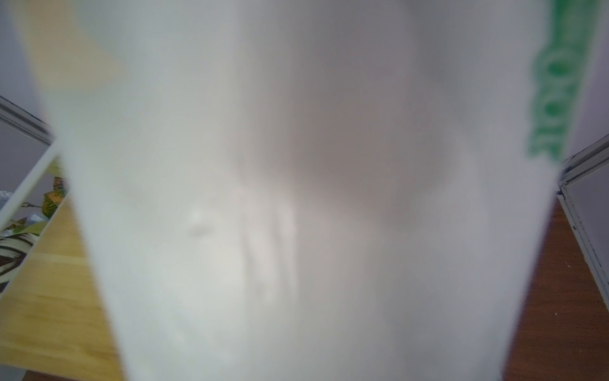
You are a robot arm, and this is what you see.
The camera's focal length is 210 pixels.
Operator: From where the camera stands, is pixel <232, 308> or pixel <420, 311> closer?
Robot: Closer: pixel <232, 308>
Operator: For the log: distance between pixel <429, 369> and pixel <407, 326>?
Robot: approx 0.086 metres
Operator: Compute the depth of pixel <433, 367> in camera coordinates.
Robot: Its depth is about 0.064 metres.
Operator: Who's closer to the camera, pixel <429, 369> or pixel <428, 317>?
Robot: Pixel <429, 369>, it seems.
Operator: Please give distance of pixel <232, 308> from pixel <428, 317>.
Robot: Looks like 0.148 metres.
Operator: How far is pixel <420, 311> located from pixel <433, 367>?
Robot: About 0.129 metres.
